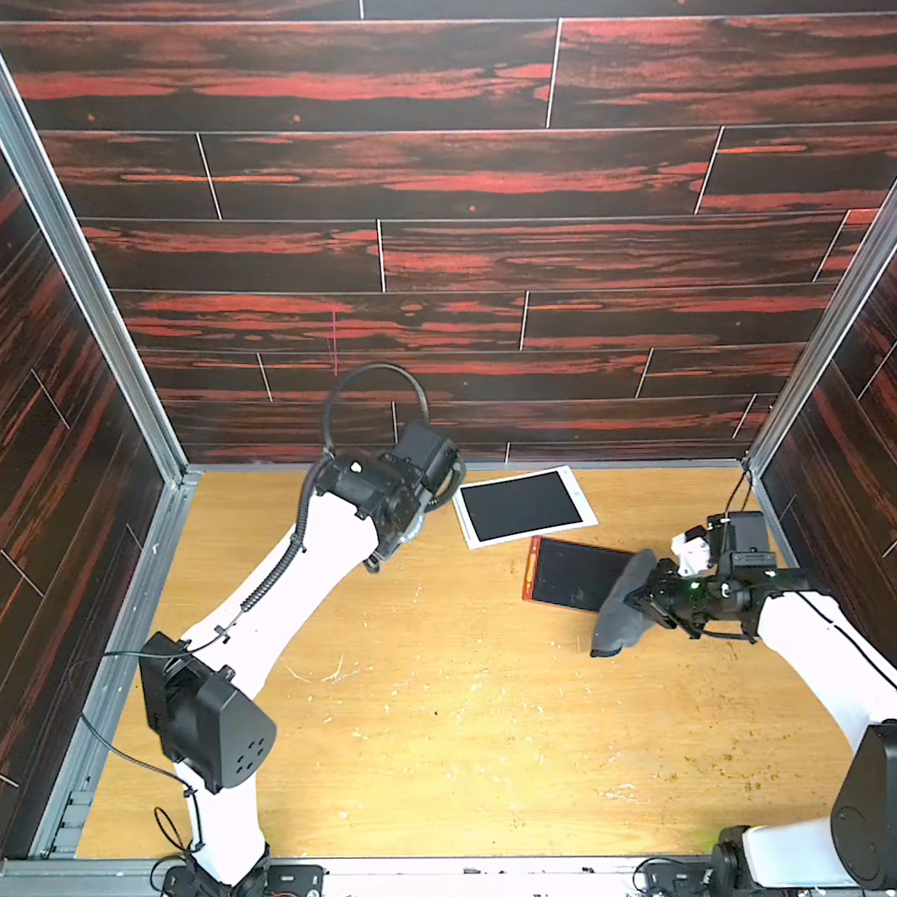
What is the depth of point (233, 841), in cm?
60.0
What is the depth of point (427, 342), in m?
1.02
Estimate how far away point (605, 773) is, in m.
0.86
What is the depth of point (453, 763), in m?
0.86
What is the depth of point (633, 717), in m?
0.90
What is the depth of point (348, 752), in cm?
87.3
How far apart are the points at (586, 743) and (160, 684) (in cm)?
63.2
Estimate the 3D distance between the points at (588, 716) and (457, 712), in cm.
19.6
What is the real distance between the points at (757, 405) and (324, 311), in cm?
81.9
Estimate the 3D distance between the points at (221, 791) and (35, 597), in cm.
52.4
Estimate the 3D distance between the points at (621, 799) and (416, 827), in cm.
28.3
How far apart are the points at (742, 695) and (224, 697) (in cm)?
79.3
